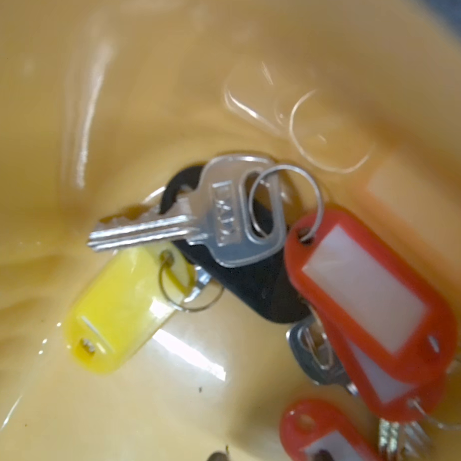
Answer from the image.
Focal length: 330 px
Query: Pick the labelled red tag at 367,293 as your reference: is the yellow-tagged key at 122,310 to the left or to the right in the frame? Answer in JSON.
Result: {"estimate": "left"}
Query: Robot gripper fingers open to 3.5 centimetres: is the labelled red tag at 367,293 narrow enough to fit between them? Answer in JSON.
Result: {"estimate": true}
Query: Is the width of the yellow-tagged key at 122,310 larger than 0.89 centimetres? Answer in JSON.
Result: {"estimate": true}
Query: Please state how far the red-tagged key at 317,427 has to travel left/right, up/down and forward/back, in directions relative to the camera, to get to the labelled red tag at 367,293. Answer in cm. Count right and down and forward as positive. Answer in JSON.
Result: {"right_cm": 1.0, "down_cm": -3.6, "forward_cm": -1.3}
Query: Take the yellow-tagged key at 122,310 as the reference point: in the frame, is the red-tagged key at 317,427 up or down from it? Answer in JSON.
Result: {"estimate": "down"}
